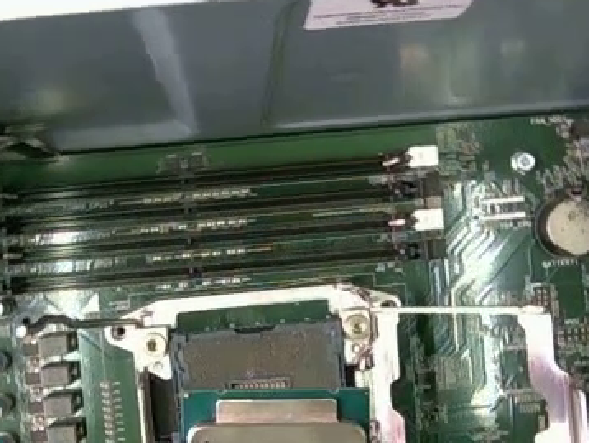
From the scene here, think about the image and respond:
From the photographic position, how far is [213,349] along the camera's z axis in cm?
22.2

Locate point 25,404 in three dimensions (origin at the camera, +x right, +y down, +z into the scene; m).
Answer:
(-0.094, 0.064, 0.219)

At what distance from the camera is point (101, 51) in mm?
134

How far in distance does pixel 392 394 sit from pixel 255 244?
6.9cm

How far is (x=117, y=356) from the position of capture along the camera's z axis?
22.2 centimetres

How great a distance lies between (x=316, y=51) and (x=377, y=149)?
90 millimetres

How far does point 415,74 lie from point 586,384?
0.439 ft

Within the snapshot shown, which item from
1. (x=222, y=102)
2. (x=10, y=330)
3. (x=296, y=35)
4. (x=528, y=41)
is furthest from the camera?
(x=10, y=330)

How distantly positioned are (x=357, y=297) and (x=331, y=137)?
5.6cm

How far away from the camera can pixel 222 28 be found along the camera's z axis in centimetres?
12.3

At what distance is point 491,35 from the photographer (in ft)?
0.479

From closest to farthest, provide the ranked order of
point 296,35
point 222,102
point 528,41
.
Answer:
point 296,35
point 528,41
point 222,102

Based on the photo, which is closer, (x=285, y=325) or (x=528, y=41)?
(x=528, y=41)

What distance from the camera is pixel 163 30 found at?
12.3 centimetres

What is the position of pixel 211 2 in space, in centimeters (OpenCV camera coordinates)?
(-1.0, -2.7, 8.1)

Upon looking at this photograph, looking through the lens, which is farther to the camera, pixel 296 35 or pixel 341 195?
pixel 341 195

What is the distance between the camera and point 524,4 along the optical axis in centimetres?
12.8

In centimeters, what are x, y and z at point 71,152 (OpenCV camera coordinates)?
(-7.8, -2.4, 22.5)

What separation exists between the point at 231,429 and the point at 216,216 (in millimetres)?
91

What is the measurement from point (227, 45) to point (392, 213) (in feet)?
0.366

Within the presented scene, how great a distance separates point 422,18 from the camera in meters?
0.131

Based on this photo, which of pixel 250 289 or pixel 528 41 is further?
pixel 250 289

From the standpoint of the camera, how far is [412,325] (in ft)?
0.760
